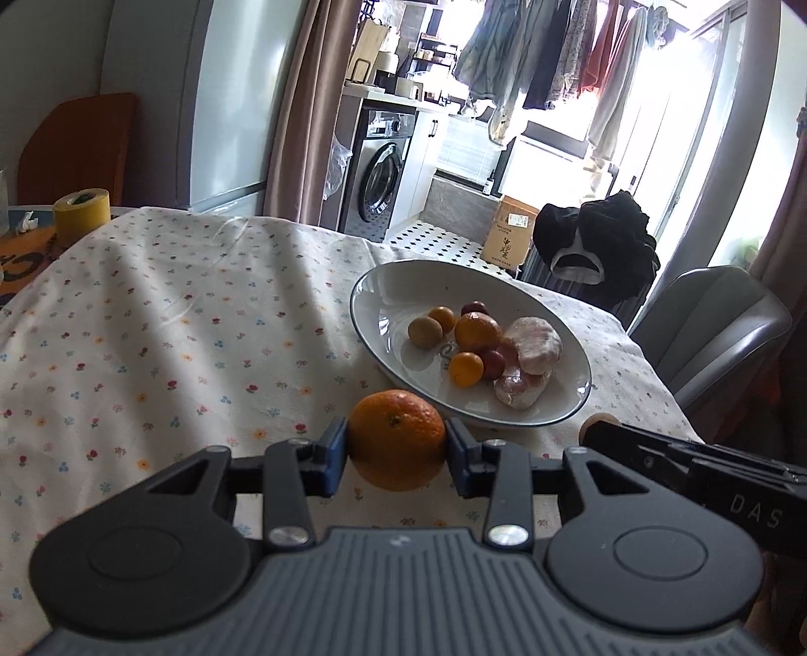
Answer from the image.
Query: I need the width of the brown fruit. I need it in m. Leave out the unit.
Result: 0.026
Query: Which is more close to camera, the washing machine or the white plate?
Result: white plate
Query: the grey chair vs the brown fruit, which is further away
Result: grey chair
Query: How far off is the floral tablecloth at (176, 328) from whoever took this picture? I need it in m. Leave out the unit.
Result: 0.246
